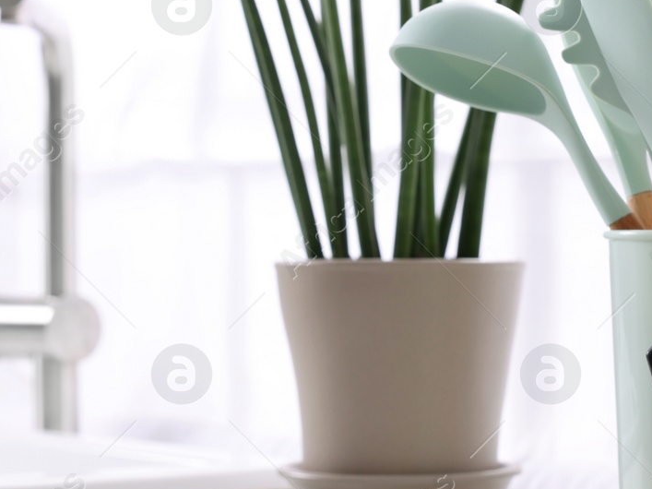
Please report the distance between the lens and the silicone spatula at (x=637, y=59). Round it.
1.1 m

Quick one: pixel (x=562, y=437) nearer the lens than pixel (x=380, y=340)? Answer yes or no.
No

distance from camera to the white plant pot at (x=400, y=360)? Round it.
1.3 m

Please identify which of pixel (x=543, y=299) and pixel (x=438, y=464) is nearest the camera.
Pixel (x=438, y=464)

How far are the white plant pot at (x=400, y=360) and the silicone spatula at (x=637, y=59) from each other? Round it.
0.3 m

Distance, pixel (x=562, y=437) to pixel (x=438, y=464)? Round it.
0.2 m

